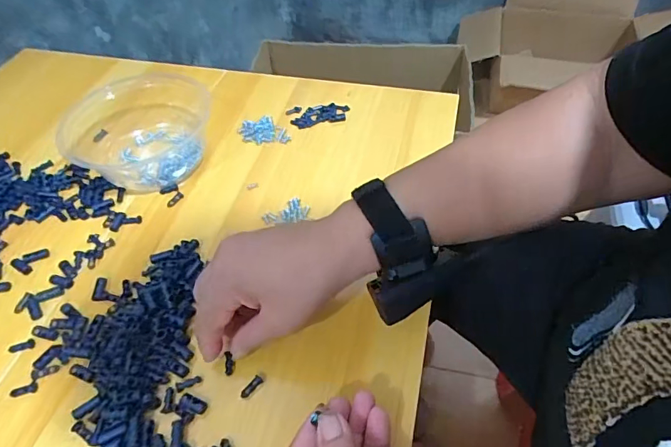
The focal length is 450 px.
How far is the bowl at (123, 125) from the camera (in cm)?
46.6
